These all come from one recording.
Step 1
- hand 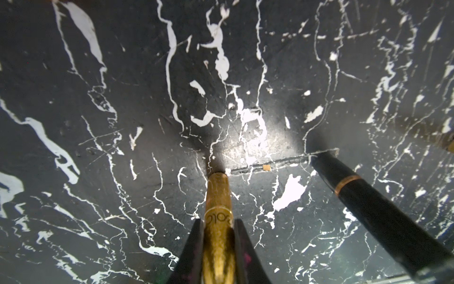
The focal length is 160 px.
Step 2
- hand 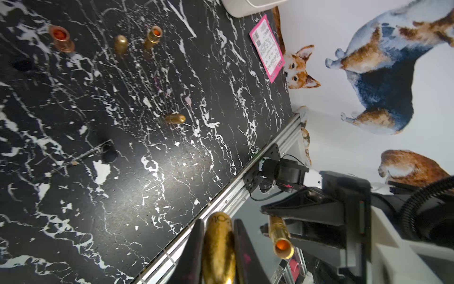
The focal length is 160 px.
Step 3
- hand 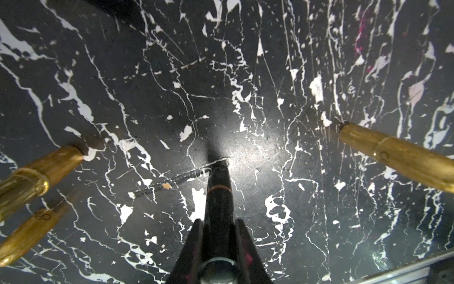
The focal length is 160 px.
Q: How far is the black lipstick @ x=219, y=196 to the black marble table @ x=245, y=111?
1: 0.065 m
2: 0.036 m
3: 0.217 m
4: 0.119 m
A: 1
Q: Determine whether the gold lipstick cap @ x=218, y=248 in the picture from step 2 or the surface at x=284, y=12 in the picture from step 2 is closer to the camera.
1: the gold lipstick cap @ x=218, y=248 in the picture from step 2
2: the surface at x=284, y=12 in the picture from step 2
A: 1
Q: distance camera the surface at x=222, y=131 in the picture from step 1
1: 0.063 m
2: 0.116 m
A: 2
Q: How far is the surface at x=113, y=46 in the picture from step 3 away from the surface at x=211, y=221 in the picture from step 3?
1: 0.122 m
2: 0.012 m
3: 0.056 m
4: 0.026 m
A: 1
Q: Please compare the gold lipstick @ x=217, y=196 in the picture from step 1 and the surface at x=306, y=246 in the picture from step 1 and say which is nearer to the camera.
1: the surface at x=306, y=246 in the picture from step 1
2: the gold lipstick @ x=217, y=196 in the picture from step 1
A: 2
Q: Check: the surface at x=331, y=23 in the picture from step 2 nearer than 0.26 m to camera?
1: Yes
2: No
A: 2
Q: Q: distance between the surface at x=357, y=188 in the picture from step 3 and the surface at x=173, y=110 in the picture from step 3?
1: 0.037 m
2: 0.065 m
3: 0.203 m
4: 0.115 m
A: 3
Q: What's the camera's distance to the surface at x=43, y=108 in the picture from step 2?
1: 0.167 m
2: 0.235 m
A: 2
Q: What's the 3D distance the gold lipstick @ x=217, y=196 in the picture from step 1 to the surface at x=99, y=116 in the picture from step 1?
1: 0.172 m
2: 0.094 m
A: 2
